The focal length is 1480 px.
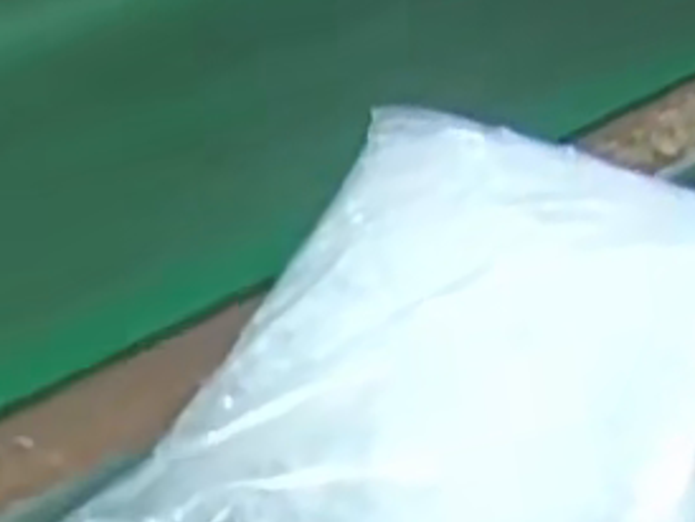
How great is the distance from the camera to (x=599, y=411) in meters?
0.446

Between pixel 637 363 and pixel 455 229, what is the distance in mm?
77

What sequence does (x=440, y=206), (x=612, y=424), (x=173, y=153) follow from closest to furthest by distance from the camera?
(x=612, y=424)
(x=440, y=206)
(x=173, y=153)

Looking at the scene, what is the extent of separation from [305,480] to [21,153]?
0.810 feet

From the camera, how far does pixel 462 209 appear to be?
497mm

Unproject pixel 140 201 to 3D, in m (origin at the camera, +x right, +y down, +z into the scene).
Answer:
(-0.084, -0.024, 0.607)

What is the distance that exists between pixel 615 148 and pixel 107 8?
233 mm

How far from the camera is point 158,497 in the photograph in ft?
1.476

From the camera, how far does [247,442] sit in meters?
0.453

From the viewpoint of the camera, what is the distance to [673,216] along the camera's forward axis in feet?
1.634

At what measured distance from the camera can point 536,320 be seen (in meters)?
0.462

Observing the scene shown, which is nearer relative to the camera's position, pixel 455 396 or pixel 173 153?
pixel 455 396

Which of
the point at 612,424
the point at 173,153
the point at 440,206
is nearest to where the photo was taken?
the point at 612,424

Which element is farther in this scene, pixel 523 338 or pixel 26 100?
pixel 26 100

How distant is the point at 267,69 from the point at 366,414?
8.84 inches

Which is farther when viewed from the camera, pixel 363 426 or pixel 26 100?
pixel 26 100

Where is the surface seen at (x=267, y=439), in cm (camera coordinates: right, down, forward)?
(-2.4, 5.4, 45.4)

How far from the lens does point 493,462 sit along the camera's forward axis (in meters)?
0.442

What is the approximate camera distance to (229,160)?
0.610m

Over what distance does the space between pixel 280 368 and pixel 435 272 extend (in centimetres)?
5.8

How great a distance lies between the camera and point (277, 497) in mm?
449

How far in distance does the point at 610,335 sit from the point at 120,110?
267 mm

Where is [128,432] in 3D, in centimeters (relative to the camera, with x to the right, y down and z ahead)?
(-7.2, 5.7, 49.8)
